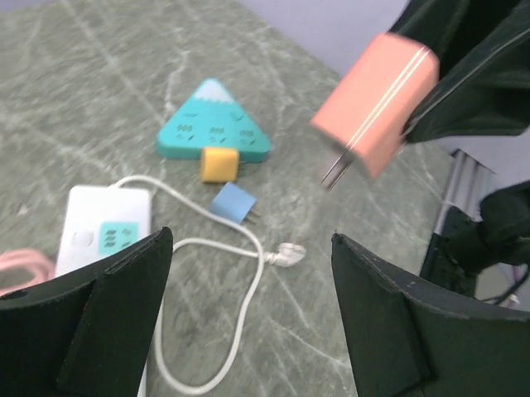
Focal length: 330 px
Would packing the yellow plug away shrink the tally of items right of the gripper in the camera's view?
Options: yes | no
no
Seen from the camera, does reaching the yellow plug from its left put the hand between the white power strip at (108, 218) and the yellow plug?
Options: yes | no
yes
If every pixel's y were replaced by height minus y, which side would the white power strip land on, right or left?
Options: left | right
left
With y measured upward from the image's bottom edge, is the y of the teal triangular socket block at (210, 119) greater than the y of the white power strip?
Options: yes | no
yes
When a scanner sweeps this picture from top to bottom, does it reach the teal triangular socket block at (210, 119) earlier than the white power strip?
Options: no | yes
yes
